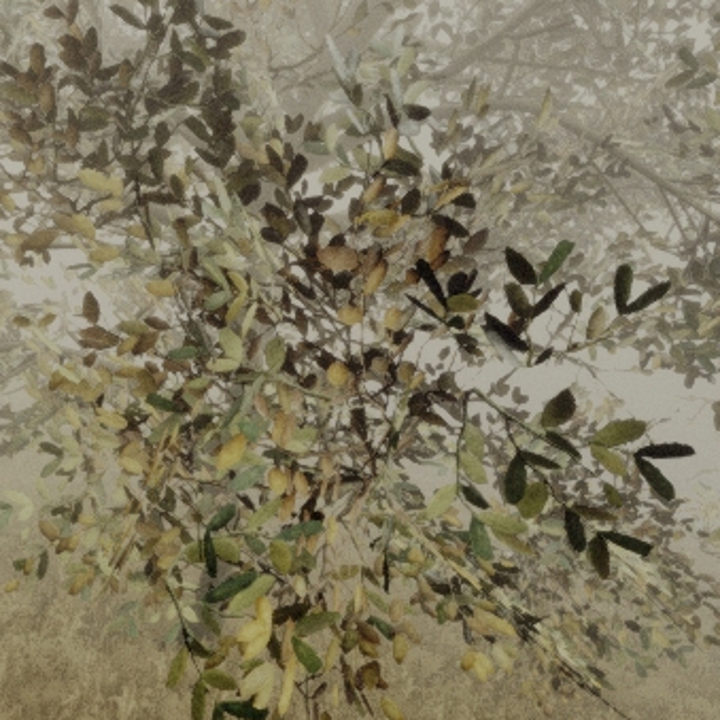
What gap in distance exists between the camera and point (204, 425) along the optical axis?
3.10 metres

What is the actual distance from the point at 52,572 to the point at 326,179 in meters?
7.63

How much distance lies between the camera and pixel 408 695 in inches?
330

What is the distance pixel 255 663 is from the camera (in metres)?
2.39

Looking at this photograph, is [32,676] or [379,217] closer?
[379,217]

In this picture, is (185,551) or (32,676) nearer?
(185,551)

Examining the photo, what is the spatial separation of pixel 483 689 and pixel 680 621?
2592 mm

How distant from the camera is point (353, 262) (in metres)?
2.09

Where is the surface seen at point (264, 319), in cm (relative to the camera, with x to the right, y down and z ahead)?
(-48, -21, 327)

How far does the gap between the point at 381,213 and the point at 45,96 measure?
2.07 m

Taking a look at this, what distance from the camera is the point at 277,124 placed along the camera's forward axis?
4.16 metres

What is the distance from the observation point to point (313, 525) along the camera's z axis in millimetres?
2540

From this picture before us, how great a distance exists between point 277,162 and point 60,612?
260 inches

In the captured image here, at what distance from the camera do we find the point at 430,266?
2.33m

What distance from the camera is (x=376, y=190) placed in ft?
6.35

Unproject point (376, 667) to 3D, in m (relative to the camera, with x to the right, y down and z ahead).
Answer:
(0.03, 1.00, 2.38)

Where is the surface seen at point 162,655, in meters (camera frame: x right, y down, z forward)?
(-2.10, 3.01, 7.21)

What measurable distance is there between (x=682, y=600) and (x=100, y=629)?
6.47m

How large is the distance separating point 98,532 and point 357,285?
8.39 ft

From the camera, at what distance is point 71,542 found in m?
4.16

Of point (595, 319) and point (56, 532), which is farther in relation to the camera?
point (56, 532)

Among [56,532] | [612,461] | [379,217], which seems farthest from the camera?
[56,532]

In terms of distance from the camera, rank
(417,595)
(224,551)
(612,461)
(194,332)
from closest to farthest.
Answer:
(224,551), (612,461), (417,595), (194,332)
